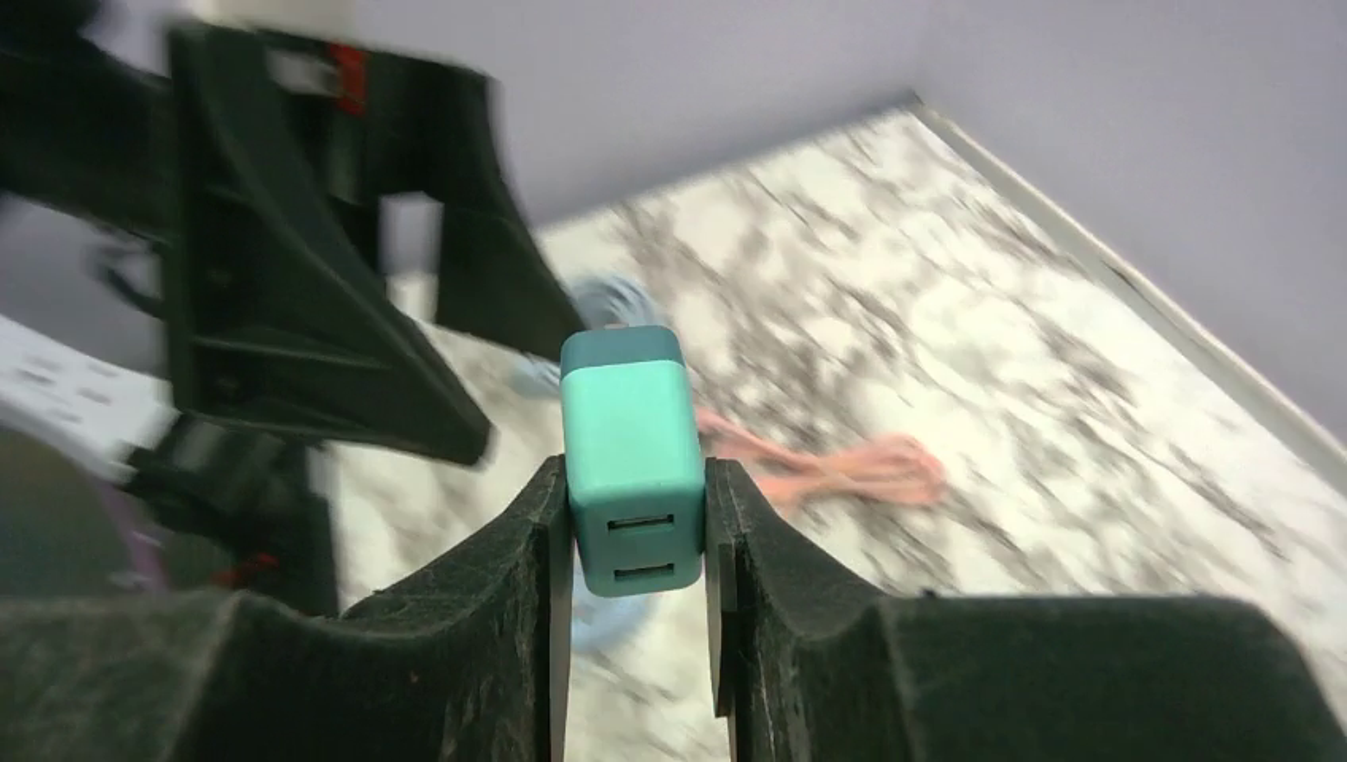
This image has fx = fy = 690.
- To pick up the plug at x=631, y=461, how wide is it across?
- The plug at x=631, y=461 measures 2.5 cm across.
- What is the longest measurement of the plug at x=631, y=461?
- Lengthwise, the plug at x=631, y=461 comes in at around 5.5 cm.
- Estimate the distance between the camera and the plug at x=631, y=461.
- From where the picture was taken, the plug at x=631, y=461 is about 12.6 cm away.
